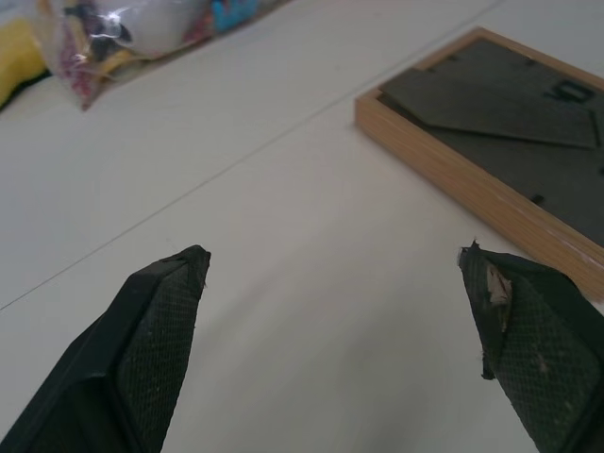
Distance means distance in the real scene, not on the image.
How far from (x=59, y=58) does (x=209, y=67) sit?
0.116 metres

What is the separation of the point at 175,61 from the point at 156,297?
323 mm

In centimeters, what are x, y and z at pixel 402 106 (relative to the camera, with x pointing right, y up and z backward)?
(6.3, 7.7, -23.2)

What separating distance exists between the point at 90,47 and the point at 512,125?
0.321 meters

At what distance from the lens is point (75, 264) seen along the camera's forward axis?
0.706ft

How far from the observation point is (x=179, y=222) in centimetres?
22.5

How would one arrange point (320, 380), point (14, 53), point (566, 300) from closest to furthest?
point (566, 300) < point (320, 380) < point (14, 53)

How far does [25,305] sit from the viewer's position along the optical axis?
0.203 metres

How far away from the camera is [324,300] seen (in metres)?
0.183

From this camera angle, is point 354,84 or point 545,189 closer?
point 545,189

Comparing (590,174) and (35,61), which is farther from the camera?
(35,61)

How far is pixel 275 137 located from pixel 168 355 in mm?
207

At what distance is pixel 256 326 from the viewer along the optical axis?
17.8cm

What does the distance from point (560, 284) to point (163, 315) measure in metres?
0.077

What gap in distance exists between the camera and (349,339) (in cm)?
16.5

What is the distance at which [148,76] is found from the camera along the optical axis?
1.063ft

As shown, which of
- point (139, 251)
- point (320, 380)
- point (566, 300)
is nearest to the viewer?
point (566, 300)

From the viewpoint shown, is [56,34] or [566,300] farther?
[56,34]

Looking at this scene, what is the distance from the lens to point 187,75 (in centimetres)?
31.9

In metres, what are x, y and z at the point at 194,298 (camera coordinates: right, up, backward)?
(-0.028, -0.018, -0.096)

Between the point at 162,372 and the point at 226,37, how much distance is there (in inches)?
13.88

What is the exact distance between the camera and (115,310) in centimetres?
6.7

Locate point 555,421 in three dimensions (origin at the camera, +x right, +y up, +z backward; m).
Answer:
(0.044, -0.034, -0.064)
